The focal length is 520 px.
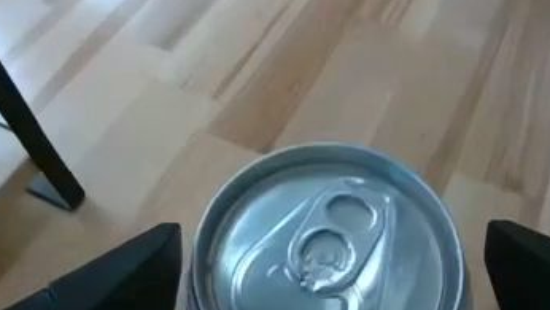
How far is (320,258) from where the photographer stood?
106 millimetres

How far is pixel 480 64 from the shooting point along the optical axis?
29.4 centimetres

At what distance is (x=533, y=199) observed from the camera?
0.24 metres

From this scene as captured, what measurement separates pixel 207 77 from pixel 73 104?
7.8 cm

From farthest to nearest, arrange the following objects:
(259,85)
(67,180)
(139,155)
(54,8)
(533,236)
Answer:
(54,8) > (259,85) > (139,155) > (67,180) > (533,236)

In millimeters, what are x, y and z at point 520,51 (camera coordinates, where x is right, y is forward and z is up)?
(144, 297, 61)

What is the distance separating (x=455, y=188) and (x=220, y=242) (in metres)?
0.17

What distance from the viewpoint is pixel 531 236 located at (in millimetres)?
95

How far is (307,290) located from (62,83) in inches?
10.15

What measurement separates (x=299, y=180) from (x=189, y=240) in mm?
138

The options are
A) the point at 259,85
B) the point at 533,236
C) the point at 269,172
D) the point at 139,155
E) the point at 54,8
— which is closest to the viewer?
the point at 533,236

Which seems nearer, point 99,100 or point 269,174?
point 269,174

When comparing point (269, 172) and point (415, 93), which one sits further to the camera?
point (415, 93)

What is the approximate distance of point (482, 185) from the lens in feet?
0.81

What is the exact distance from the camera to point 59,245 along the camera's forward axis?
249 millimetres

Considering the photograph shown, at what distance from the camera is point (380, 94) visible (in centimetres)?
28.6

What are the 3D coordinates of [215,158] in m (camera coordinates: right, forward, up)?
(-0.031, 0.271, -0.002)

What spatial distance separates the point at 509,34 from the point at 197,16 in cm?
19.5

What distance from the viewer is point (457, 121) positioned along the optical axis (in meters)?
0.27

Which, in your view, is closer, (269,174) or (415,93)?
(269,174)

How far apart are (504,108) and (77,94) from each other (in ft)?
0.80

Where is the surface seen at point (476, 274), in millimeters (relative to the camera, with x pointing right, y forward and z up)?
(88, 223, -52)

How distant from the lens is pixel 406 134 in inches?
10.61
